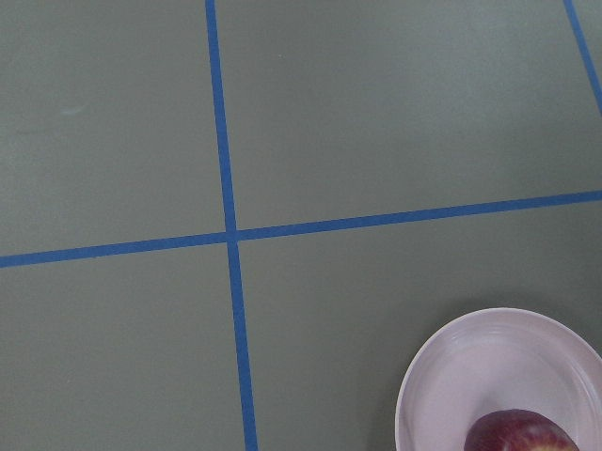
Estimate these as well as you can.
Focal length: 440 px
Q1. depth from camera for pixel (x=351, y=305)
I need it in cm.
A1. 40.0 centimetres, roughly.

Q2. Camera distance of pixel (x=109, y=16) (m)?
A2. About 0.458 metres.

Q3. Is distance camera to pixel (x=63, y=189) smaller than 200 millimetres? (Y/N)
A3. N.

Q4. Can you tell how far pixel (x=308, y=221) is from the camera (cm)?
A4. Depth: 41.6 centimetres.

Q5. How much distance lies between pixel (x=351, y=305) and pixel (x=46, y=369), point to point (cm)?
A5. That's roughly 27.0 centimetres.

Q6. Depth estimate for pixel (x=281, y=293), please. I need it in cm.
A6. About 39.9 centimetres.

